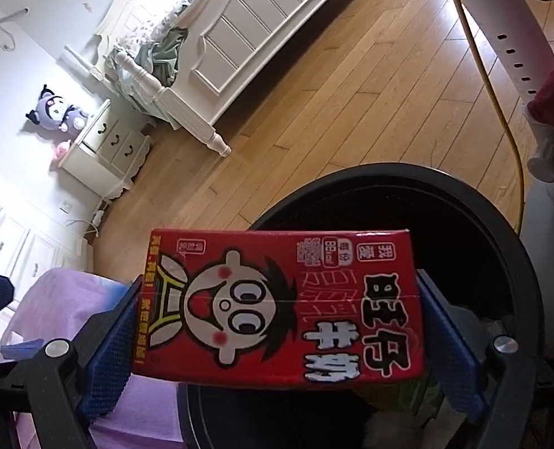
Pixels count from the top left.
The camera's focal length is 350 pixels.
the red milk carton located at 281,308 depth ... 10.0 cm
the lilac cloth located at 155,445 depth ... 20.5 cm
the black trash bin located at 530,277 depth ... 13.8 cm
the wooden floor located at 345,104 depth ... 115.4 cm
